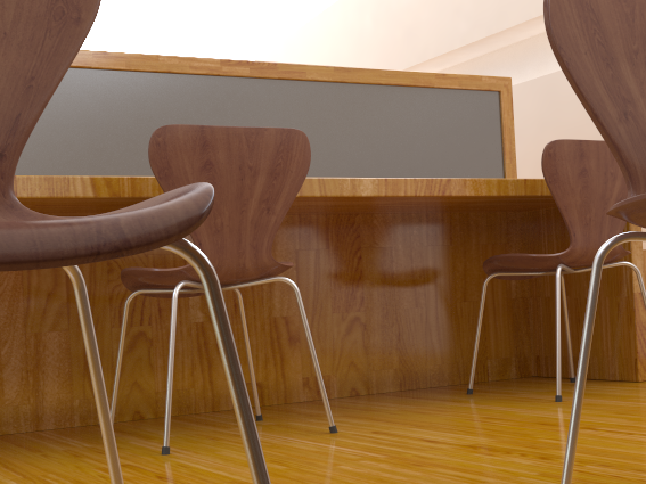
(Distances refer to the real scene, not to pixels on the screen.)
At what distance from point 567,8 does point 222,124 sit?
5.76 feet

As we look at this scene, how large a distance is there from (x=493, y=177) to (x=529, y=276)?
0.51 m

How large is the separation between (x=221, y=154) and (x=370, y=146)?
114 cm

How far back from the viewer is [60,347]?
2.62 meters

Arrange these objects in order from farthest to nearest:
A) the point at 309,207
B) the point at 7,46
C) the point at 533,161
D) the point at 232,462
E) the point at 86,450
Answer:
1. the point at 533,161
2. the point at 309,207
3. the point at 86,450
4. the point at 232,462
5. the point at 7,46

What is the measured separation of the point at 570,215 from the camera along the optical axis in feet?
9.06

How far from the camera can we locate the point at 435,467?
1743 millimetres

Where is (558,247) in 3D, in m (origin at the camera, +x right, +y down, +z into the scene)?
(0.76, 0.02, 3.34)

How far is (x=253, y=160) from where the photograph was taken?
7.23 feet

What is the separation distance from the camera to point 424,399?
2.89 m

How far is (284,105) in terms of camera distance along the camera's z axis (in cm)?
309

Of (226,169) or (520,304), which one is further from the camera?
(520,304)

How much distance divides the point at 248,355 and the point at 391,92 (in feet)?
3.77

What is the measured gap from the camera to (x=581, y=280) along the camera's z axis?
3259 millimetres

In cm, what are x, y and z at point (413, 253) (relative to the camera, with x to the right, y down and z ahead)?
(28, 4, 323)

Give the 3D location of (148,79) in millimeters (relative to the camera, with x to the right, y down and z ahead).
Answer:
(-494, -460, 2862)

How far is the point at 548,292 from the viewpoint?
338 centimetres

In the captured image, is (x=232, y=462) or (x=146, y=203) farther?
(x=232, y=462)

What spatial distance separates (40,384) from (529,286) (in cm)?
169

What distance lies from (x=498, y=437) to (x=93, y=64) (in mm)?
1504

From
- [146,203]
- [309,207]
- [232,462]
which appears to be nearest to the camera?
[146,203]

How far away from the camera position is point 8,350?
2.55 m

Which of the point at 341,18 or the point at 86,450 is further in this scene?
the point at 341,18
